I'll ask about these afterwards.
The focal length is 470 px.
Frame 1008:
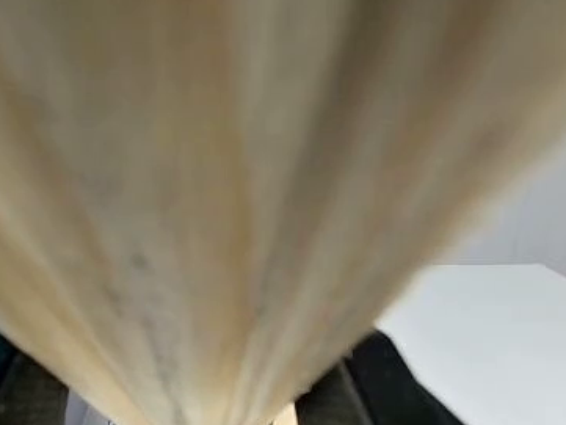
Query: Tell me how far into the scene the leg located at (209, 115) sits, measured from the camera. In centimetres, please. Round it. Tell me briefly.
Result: 5 cm from the camera.
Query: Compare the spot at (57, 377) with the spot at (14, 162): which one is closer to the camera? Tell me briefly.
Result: The nearer one is the spot at (14, 162).
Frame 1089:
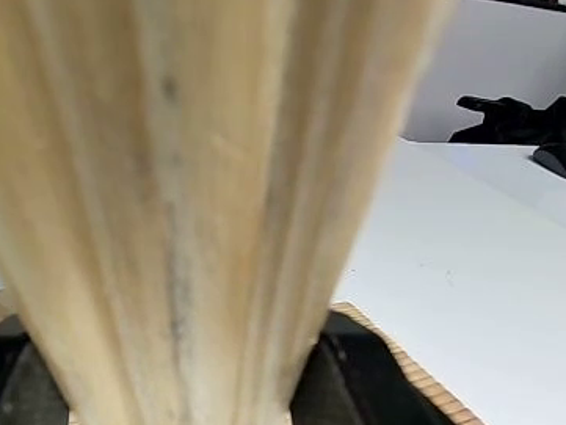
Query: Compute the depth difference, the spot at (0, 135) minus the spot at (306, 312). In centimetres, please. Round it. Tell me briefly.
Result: -2 cm, approximately.
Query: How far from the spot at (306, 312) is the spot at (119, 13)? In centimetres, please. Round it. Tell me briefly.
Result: Roughly 4 cm.
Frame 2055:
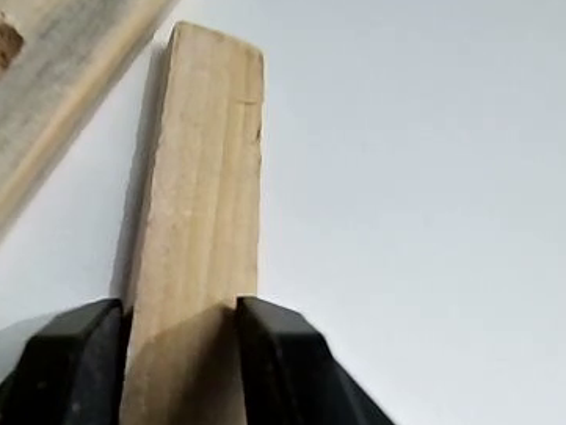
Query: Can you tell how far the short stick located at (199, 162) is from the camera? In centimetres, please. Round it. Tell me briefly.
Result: Depth: 12 cm.
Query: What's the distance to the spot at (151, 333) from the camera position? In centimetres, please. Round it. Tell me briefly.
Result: 9 cm or so.
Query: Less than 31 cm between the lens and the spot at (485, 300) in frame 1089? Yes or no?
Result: No
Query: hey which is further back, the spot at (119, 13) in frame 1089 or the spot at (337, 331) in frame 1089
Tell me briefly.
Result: The spot at (337, 331) in frame 1089 is further.
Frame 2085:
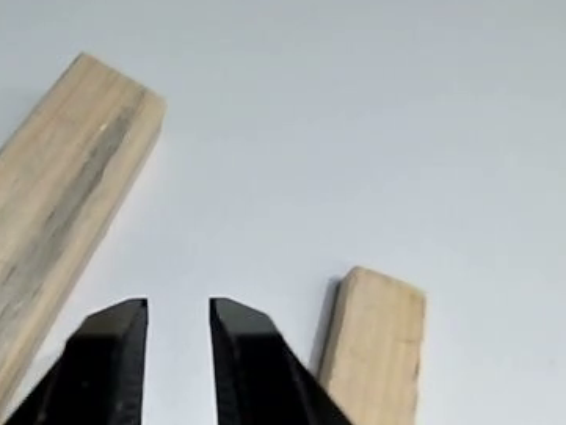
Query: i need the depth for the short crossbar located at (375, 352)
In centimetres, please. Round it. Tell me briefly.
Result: Roughly 14 cm.
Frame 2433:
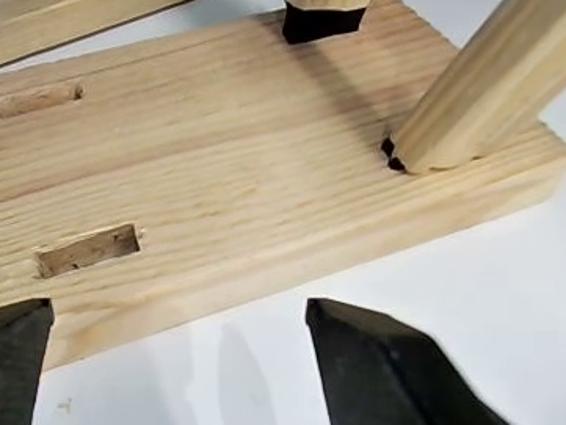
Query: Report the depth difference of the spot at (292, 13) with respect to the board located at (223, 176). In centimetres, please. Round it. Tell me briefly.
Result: Something like 5 cm.
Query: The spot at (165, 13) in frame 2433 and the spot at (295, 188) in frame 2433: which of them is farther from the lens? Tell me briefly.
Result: The more distant is the spot at (165, 13) in frame 2433.
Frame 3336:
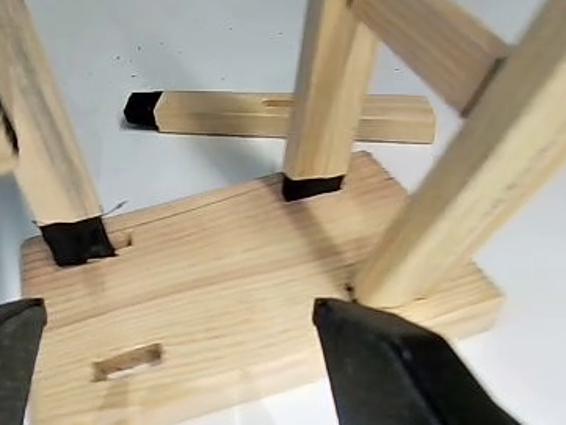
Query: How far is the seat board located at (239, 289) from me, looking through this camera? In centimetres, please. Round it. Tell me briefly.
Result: The seat board located at (239, 289) sits about 25 cm away.
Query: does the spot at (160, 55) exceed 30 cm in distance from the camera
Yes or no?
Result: Yes
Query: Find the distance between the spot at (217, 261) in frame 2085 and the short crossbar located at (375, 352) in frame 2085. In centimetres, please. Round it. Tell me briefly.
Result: Straight line: 6 cm.
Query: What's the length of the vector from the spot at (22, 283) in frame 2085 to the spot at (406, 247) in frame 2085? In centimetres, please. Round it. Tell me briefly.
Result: Roughly 13 cm.
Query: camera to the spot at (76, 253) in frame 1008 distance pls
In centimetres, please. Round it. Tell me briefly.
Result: 5 cm or so.
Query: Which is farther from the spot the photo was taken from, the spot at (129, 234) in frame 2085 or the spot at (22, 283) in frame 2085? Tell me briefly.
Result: the spot at (129, 234) in frame 2085
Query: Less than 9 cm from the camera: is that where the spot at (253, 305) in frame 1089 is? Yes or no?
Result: Yes
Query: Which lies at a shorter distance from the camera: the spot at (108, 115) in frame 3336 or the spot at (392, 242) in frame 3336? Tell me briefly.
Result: That's the spot at (392, 242) in frame 3336.
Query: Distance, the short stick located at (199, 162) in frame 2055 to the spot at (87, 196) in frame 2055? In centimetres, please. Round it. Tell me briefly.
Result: I get 3 cm.
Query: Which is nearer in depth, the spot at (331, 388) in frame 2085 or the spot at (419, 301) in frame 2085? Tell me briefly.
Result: The spot at (331, 388) in frame 2085 is nearer.
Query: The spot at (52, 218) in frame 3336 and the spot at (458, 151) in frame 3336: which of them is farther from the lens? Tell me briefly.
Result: The spot at (52, 218) in frame 3336 is further.
